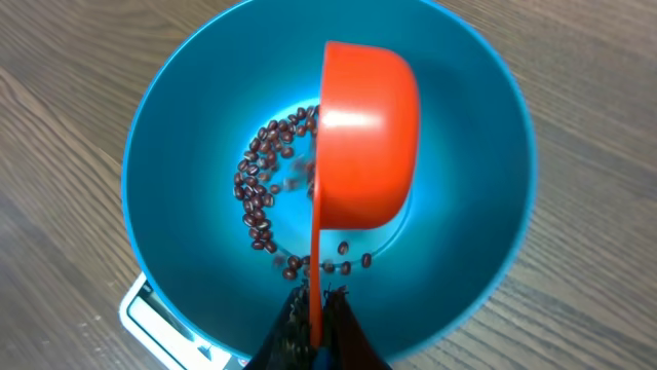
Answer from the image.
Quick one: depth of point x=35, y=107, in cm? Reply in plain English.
28.2 cm, roughly.
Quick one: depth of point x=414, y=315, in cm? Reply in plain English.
13.2 cm, roughly.
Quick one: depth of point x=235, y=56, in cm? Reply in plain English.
17.1 cm, roughly.
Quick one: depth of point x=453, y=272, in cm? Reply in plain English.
14.1 cm, roughly.
